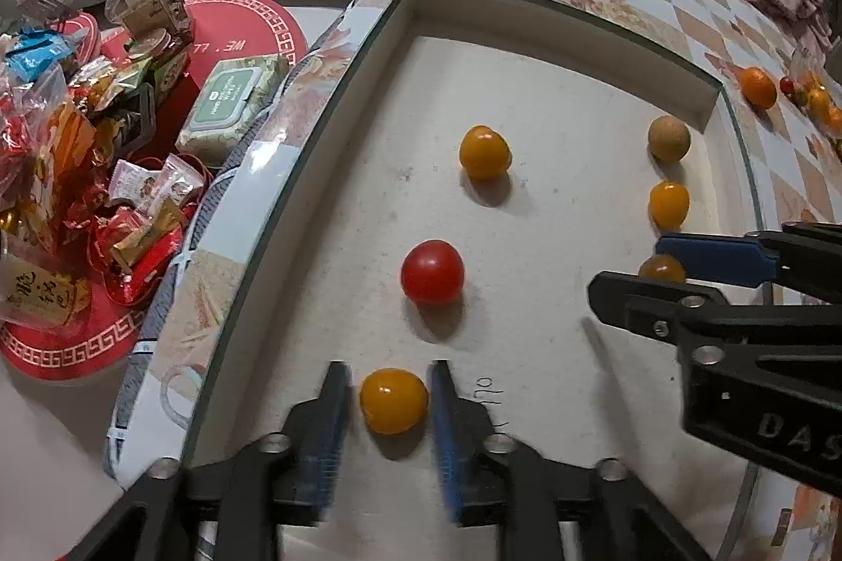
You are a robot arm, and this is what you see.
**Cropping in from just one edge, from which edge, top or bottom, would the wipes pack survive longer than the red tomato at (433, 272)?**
Bottom

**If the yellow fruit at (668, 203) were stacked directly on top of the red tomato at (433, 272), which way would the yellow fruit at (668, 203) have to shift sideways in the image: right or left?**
Left

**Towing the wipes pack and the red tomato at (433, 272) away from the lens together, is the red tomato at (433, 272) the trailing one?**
Yes

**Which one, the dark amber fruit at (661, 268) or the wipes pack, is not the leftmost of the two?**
The dark amber fruit

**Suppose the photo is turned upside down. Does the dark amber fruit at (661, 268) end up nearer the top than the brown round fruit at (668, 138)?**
Yes

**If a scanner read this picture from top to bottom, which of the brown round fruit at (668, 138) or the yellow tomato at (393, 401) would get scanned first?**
The brown round fruit

